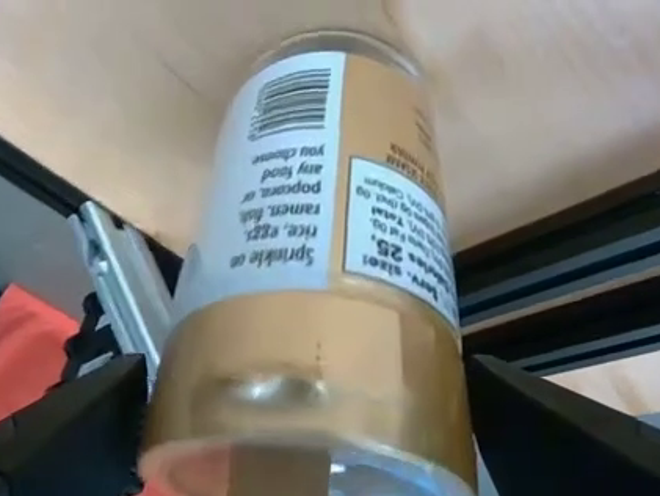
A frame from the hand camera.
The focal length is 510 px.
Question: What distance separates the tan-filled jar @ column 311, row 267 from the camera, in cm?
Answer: 7.9 centimetres

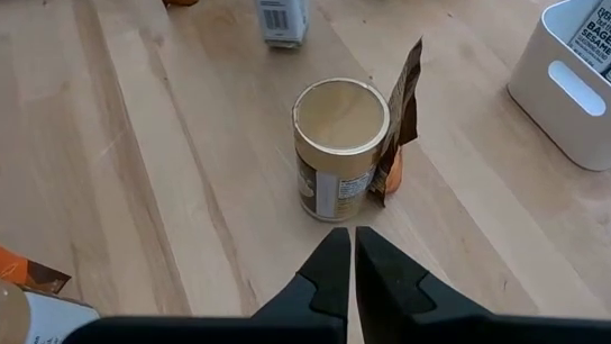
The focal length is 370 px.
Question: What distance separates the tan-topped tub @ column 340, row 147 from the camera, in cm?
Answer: 21.0 centimetres

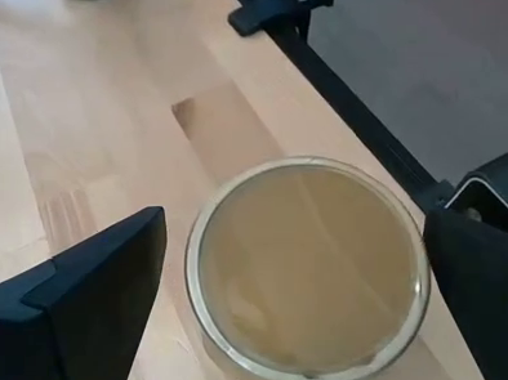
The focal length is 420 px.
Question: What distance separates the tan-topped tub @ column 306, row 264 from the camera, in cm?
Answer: 10.0 centimetres

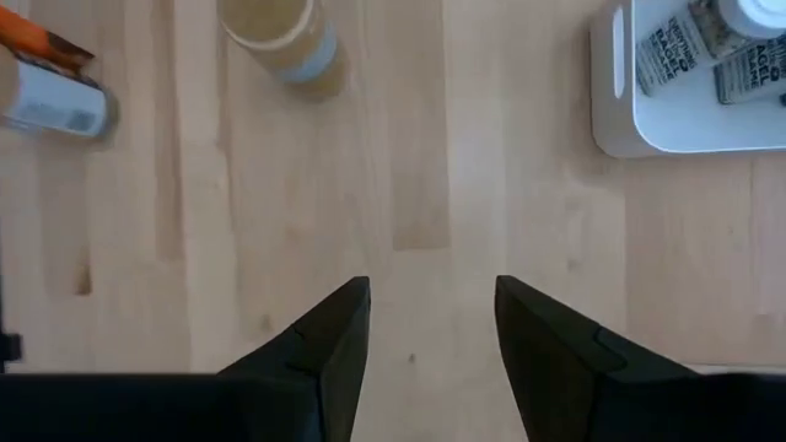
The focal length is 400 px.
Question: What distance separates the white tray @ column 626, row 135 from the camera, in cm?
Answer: 25.8 centimetres

